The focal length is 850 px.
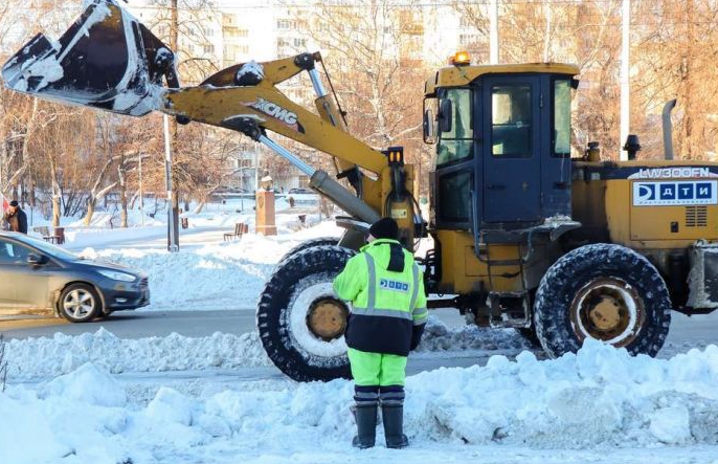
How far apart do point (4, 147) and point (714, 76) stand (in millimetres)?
24145

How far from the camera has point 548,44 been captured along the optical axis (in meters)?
29.6

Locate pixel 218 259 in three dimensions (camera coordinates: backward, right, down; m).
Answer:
(-18.86, -3.12, 0.60)

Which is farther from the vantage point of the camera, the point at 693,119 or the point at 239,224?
the point at 239,224

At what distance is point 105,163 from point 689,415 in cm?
5460

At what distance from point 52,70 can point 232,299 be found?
8788mm

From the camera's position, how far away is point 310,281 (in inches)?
328

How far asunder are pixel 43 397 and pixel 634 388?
177 inches

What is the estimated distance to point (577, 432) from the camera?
5.93 m

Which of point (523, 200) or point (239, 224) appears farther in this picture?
point (239, 224)

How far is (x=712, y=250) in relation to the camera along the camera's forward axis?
8748mm

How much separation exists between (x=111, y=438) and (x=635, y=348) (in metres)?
5.15

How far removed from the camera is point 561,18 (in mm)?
31041

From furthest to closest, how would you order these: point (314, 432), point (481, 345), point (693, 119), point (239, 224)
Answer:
point (239, 224) > point (693, 119) > point (481, 345) > point (314, 432)

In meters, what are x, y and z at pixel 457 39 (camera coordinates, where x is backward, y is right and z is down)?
(-33.27, 3.89, -7.58)

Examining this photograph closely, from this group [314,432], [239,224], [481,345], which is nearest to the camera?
[314,432]

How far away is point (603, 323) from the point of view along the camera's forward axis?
27.8ft

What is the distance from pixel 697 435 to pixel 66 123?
135ft

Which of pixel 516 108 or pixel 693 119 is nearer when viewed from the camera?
pixel 516 108

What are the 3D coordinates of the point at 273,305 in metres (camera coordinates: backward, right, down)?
(-8.28, -0.83, 0.72)

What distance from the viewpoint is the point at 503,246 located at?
28.9 feet

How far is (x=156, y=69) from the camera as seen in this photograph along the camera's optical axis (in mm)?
8666

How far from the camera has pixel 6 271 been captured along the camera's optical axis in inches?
527
